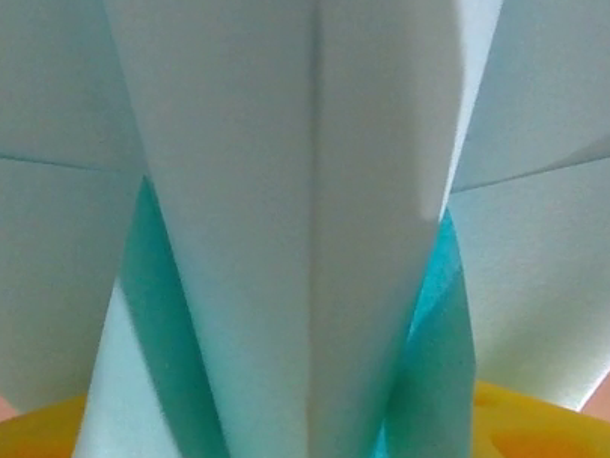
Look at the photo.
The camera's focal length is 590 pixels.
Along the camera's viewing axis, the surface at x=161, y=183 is 7.2 cm out.
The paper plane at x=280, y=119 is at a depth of 6.4 cm.
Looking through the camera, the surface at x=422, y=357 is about 7.9 cm away.
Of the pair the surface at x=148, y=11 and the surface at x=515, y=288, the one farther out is the surface at x=515, y=288.
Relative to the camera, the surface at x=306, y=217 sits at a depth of 6.7 cm.
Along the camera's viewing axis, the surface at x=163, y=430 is 7.3 cm out.
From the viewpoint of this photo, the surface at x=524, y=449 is 7.4 cm away.
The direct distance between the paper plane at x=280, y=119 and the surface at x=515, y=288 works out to 4.8 cm.
